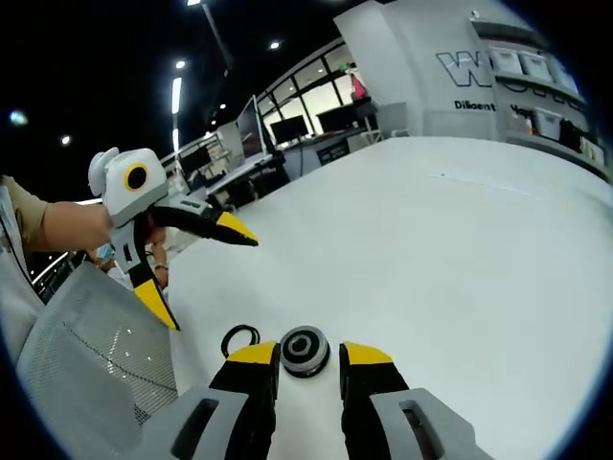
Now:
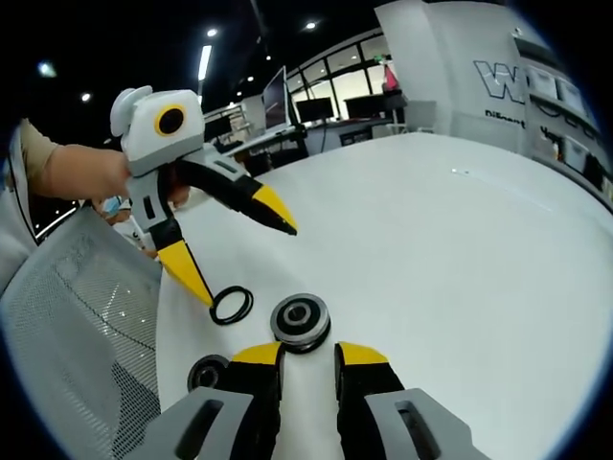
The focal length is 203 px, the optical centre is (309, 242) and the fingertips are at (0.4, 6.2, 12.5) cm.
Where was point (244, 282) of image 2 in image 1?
[248, 319]
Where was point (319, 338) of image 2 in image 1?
[321, 363]
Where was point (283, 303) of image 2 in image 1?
[287, 336]
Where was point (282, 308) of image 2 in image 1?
[286, 340]
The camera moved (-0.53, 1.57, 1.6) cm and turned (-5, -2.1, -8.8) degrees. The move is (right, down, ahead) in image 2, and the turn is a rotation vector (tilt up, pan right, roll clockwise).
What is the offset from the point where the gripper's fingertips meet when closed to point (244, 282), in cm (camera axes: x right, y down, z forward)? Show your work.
In image 1: (248, 319)
Lens distortion: small
With the camera's turn undone = (248, 319) rotated by (5, 2.1, 8.8) degrees = (248, 290)
Shift in y = 290 - 282 = 8 px, too small to triangulate
Depth ≈ 20.4 cm
Right of the camera ≈ -6.8 cm
Down from the camera ≈ 4.2 cm
From the fingertips = (right, down, depth) - fingertips = (-6.8, 4.2, 20.4) - (0.4, 6.2, 12.5) = (-7.2, -2.0, 7.9) cm
Between the fingers? no
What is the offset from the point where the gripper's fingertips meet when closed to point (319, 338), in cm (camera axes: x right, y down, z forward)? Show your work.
In image 1: (321, 363)
Lens distortion: too large to triangulate
Depth ≈ 12.5 cm
Right of the camera ≈ 0.7 cm
Down from the camera ≈ 6.4 cm
From the fingertips = (right, down, depth) - fingertips = (0.7, 6.4, 12.5) - (0.4, 6.2, 12.5) = (0.3, 0.2, 0.0) cm
Between the fingers? yes
